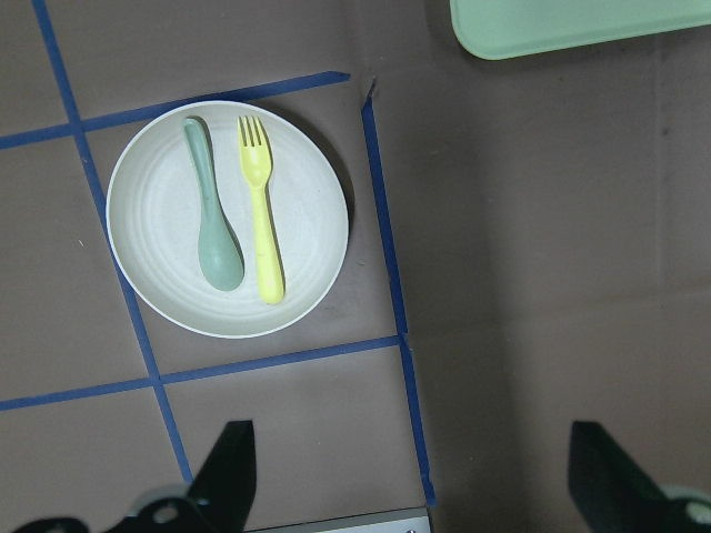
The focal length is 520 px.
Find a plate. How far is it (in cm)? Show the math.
Position in the image: (153, 193)
Edge pixels: (139, 132), (313, 307)
Apparent size = sqrt((313 - 139)**2 + (307 - 132)**2) = 247 px
True size ~ 20.2 cm
Depth = focal length * true size / apparent size = 520 * 20.2 / 247 = 42.5 cm
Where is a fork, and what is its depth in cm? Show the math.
Position in the image: (256, 152)
Edge pixels: (251, 117), (270, 303)
Apparent size = sqrt((270 - 251)**2 + (303 - 117)**2) = 187 px
True size ~ 16.1 cm
Depth = focal length * true size / apparent size = 520 * 16.1 / 187 = 44.8 cm
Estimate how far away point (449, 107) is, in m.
0.432
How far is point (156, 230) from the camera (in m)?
0.458
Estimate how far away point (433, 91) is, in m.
0.428
